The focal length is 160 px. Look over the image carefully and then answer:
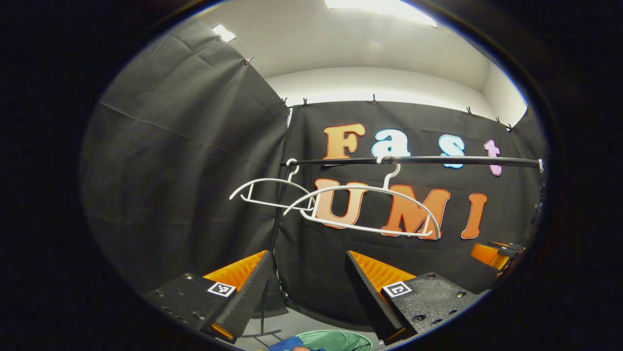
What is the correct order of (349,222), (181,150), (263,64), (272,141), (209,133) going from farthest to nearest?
1. (263,64)
2. (272,141)
3. (349,222)
4. (209,133)
5. (181,150)

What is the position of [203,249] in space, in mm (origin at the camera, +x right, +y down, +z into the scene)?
(-485, 366, 511)

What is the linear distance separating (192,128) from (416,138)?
1.114 m

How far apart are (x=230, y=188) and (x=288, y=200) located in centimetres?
43.3

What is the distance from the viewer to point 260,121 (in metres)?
0.863

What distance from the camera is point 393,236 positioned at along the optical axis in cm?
66.1

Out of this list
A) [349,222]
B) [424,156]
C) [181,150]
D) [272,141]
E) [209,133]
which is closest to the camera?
[424,156]

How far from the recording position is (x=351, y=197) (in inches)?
32.36

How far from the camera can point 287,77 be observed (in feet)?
7.018

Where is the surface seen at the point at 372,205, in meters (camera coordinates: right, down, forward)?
(0.322, 0.165, 0.758)

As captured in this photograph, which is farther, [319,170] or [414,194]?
[319,170]

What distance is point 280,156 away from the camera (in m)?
1.088

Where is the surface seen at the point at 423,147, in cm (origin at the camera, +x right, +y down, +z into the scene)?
(63.6, -19.5, 69.2)

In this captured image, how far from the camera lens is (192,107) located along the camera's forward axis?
0.422 metres

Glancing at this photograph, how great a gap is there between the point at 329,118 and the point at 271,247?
960 mm

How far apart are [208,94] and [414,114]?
1.160 metres

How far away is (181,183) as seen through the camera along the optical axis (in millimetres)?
437

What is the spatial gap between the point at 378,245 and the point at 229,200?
2.648 feet

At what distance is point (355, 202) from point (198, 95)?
96.4cm

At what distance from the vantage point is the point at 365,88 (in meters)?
1.601

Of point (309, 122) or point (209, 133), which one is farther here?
point (309, 122)

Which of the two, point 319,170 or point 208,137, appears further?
point 319,170

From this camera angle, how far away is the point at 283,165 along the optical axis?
571 mm
